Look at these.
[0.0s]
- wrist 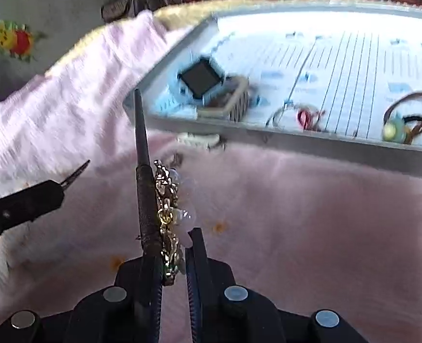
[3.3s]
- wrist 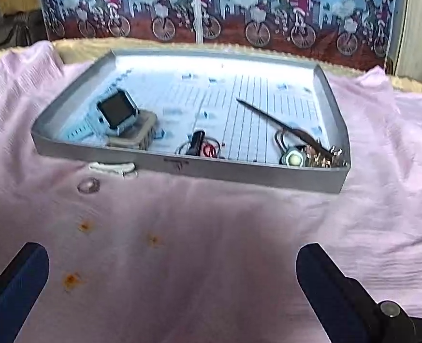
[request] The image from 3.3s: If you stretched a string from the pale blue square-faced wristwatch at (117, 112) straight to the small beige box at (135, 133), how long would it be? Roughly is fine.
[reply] 29 millimeters
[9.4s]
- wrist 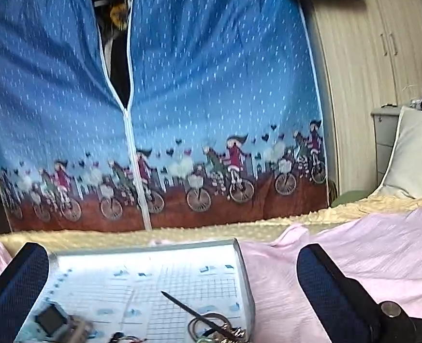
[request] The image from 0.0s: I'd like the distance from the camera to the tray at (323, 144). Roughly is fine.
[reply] 211 millimeters
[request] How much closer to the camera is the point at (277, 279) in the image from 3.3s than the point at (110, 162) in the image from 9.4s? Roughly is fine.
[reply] 934 millimeters
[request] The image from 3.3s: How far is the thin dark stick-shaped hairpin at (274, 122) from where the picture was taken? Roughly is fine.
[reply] 335 millimeters
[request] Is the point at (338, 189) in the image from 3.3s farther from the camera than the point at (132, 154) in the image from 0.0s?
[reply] no
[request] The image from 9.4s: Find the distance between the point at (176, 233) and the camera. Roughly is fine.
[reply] 620 millimeters
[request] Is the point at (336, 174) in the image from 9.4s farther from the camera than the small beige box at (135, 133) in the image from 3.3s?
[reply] yes
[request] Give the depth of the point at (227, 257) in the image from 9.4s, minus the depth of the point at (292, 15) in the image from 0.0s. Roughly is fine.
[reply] 111 millimeters
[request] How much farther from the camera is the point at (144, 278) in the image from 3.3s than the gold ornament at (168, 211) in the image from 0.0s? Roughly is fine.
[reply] 70 millimeters
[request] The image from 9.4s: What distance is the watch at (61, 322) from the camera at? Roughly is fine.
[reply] 290 millimeters
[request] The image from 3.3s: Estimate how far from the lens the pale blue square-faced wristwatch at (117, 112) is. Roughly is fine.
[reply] 278 millimeters
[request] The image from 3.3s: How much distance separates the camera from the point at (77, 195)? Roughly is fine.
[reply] 261 millimeters
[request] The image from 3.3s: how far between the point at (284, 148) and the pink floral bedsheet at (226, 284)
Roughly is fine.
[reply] 174 millimeters
